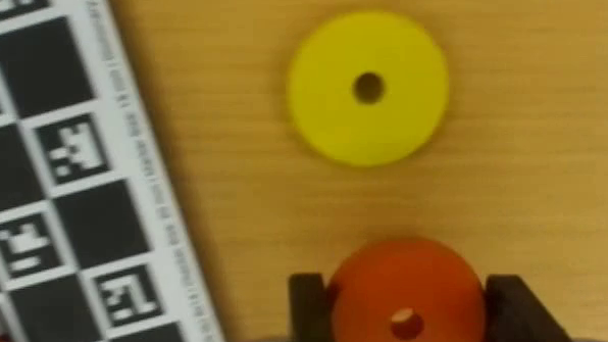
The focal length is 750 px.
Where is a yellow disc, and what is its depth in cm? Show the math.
Location: (366, 77)
Endpoints: (288, 88), (448, 88)
Apparent size = 448 - 288 = 160 px
Real size: about 3.7 cm
Distance = focal length * real size / apparent size = 750 * 3.7 / 160 = 17.3 cm
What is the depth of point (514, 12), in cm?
17.6
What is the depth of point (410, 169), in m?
0.189
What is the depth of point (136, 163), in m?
0.183
